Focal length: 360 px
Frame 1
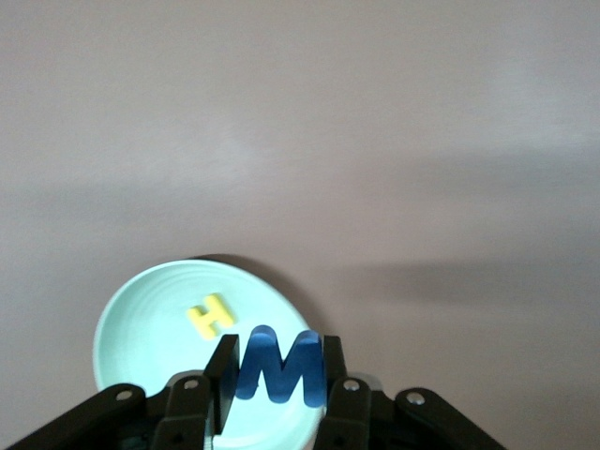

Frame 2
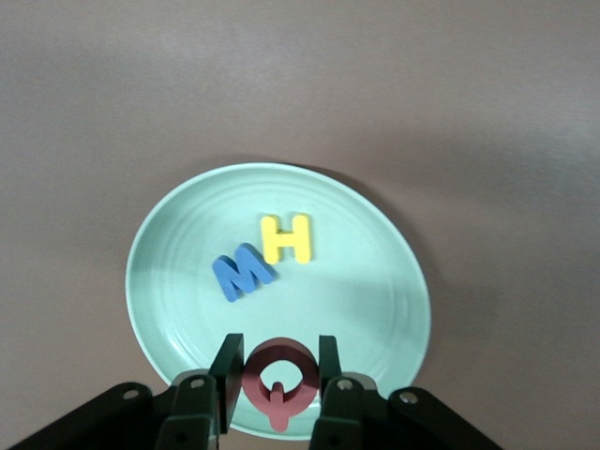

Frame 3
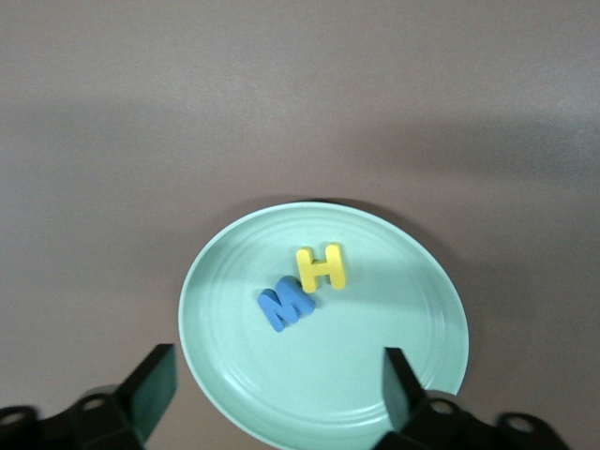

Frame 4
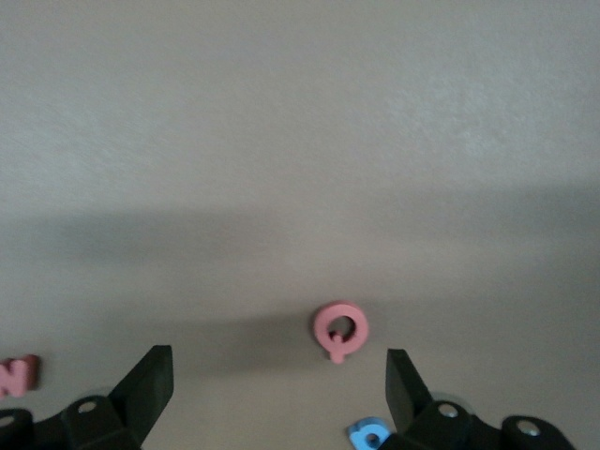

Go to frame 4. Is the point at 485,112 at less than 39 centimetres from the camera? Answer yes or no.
Yes
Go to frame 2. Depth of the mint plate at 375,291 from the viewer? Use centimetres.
From where the picture was taken, the mint plate at 375,291 is about 23.8 centimetres away.
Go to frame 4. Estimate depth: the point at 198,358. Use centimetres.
Along the camera's viewing axis, the point at 198,358 is 23.3 centimetres out.
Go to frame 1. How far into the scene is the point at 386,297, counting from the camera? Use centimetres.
Seen from the camera, the point at 386,297 lies at a depth of 29.2 centimetres.
